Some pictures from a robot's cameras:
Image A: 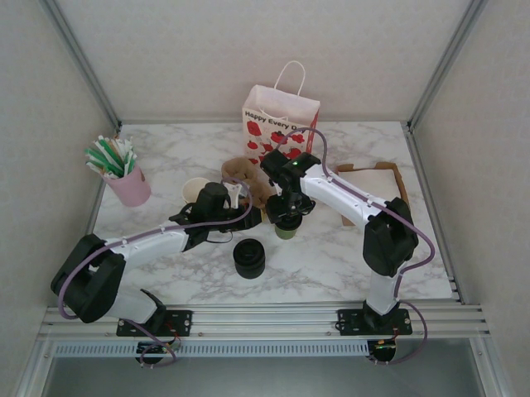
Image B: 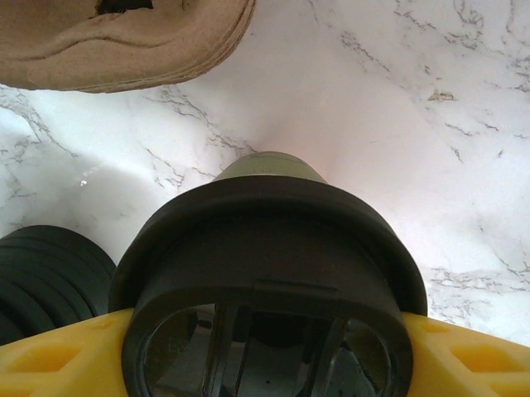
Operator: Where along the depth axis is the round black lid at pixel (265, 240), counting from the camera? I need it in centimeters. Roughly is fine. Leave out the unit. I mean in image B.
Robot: 7
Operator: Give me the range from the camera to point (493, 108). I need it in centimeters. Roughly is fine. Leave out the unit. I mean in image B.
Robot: 17
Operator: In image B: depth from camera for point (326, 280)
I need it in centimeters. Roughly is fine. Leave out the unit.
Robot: 7
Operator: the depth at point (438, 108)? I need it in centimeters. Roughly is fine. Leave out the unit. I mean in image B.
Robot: 17
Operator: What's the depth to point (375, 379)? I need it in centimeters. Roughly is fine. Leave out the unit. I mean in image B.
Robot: 8
